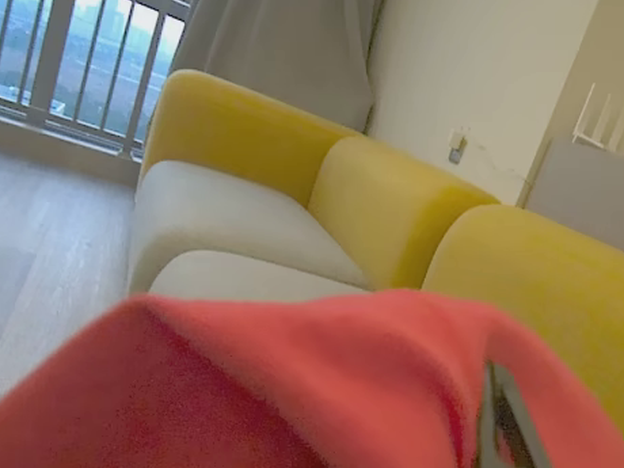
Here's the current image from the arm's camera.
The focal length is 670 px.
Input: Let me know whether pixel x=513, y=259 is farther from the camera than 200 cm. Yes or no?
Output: no
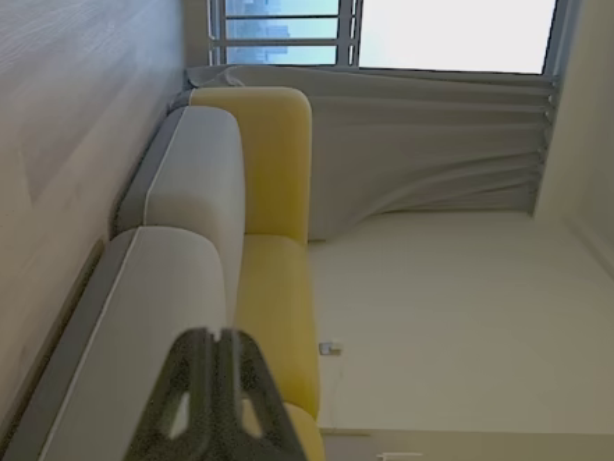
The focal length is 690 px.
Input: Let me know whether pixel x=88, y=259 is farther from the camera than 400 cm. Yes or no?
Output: no
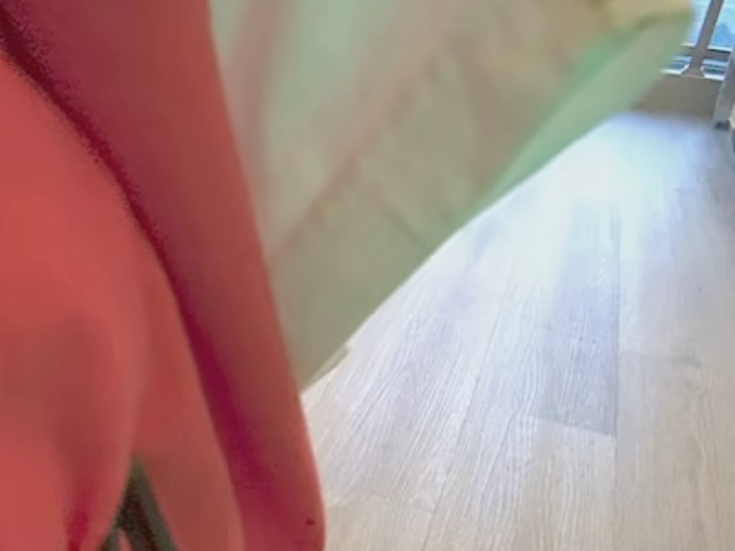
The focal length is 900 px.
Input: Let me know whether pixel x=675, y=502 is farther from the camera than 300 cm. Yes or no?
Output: no
